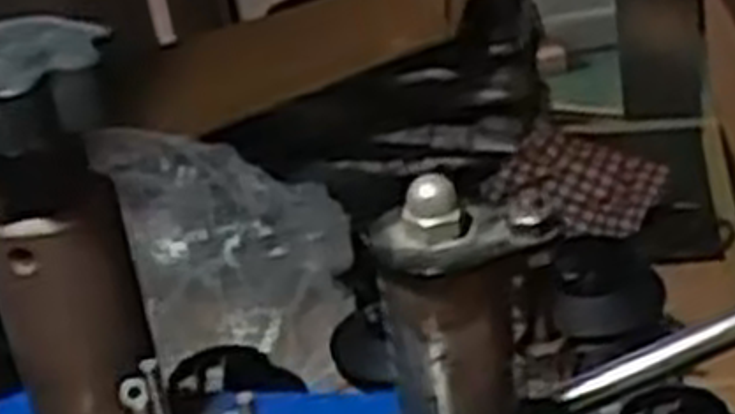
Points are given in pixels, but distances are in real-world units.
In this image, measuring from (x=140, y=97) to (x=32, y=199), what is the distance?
0.750 m

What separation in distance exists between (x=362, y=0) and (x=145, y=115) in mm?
200

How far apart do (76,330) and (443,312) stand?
0.115m

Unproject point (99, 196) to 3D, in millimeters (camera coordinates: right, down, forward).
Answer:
(-80, -3, 433)

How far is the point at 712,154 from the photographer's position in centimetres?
135.2

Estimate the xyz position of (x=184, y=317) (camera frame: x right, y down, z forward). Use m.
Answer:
(-0.139, 0.085, 1.087)

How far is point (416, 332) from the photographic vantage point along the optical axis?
1.325 feet

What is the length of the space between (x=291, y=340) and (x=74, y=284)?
69.8 centimetres

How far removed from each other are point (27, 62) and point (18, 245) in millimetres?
56

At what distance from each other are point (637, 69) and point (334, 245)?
66.9 centimetres

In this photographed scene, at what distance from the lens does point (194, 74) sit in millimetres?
1170

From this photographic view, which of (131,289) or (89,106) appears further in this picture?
(131,289)

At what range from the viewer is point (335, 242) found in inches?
45.77

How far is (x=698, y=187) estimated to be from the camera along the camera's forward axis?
4.322ft

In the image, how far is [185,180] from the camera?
113.9cm

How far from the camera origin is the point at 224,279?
1.101 metres

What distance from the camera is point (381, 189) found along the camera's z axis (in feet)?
4.347

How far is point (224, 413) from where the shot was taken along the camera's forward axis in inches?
19.15

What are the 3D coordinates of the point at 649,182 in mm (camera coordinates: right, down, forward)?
(255, -22, 1237)

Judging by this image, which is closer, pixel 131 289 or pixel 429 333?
pixel 429 333
